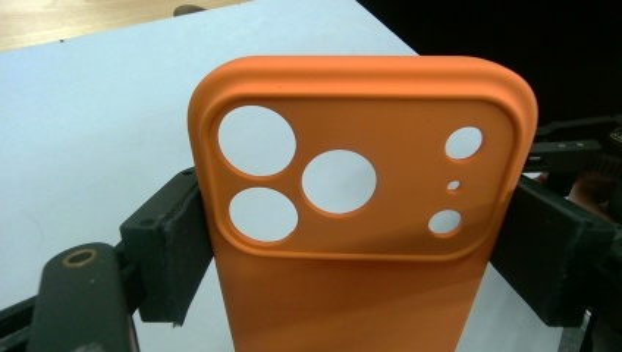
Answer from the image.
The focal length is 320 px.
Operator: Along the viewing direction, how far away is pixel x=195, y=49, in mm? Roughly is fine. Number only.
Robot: 332
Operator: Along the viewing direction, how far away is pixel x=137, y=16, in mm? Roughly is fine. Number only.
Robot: 360
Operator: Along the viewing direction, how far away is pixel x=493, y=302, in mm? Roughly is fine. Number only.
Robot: 286
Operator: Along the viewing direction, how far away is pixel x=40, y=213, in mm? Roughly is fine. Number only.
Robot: 207
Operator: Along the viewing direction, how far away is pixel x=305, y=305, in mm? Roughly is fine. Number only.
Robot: 94
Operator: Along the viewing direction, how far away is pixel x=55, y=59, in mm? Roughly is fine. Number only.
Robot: 271
